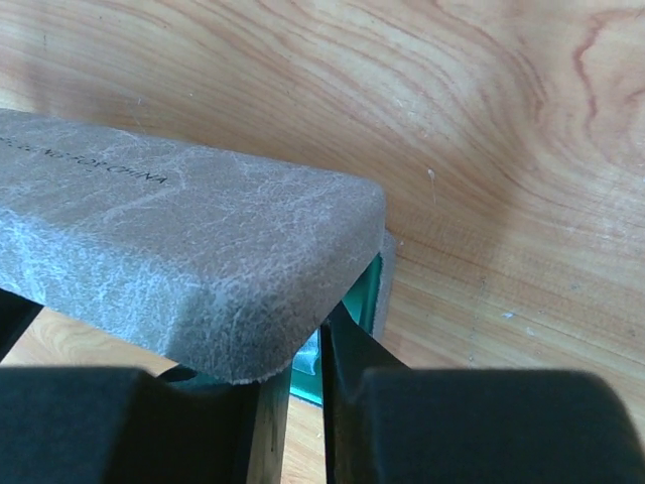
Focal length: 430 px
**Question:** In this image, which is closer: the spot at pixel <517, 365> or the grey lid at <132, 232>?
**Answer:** grey lid at <132, 232>

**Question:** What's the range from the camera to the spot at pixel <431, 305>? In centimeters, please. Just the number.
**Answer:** 14.0

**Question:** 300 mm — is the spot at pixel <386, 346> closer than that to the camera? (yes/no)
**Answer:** yes

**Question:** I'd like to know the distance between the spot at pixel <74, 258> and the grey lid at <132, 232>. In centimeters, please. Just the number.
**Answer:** 1.1

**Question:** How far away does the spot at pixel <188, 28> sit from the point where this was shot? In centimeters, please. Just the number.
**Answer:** 14.4

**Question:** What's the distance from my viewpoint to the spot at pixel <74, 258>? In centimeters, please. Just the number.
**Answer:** 7.7

